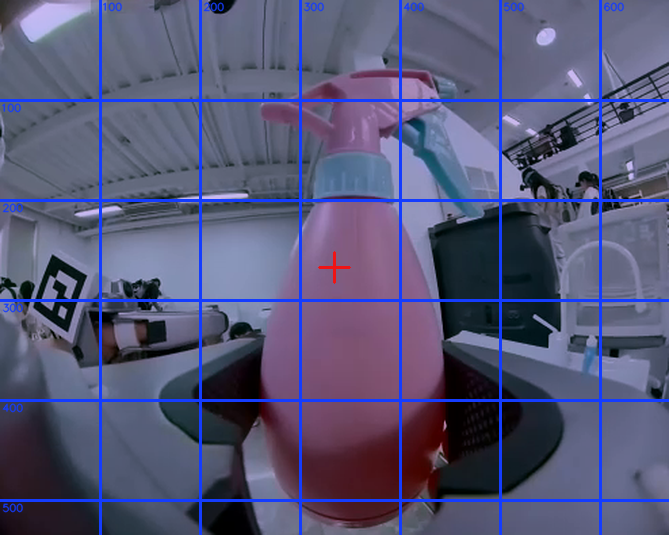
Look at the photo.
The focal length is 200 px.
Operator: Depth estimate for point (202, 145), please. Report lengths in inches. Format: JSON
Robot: {"value_in": 82.0}
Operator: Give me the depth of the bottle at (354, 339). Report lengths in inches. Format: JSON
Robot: {"value_in": 2.6}
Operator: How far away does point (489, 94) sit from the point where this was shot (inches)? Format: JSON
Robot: {"value_in": 129.2}
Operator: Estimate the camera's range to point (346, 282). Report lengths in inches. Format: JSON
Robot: {"value_in": 2.7}
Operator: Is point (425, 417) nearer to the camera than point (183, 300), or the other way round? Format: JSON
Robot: {"value": "point (425, 417)"}
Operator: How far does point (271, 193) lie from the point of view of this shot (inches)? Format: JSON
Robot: {"value_in": 148.0}
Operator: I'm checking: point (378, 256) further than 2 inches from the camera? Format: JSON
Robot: {"value": true}
